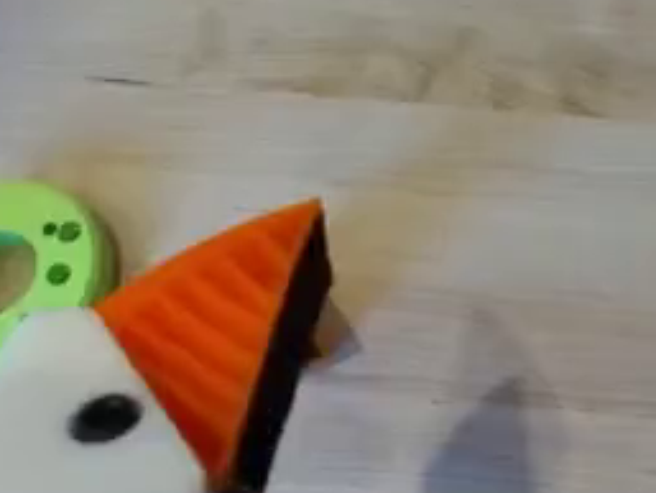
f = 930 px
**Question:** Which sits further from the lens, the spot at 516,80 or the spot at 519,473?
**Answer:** the spot at 516,80

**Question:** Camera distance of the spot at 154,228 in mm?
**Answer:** about 453 mm

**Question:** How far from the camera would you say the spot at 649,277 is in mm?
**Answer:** about 396 mm

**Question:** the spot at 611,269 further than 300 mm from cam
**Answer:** yes

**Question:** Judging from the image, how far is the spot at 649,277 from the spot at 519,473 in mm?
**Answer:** about 101 mm

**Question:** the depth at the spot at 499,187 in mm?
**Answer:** about 425 mm

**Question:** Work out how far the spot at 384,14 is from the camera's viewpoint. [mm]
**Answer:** about 470 mm

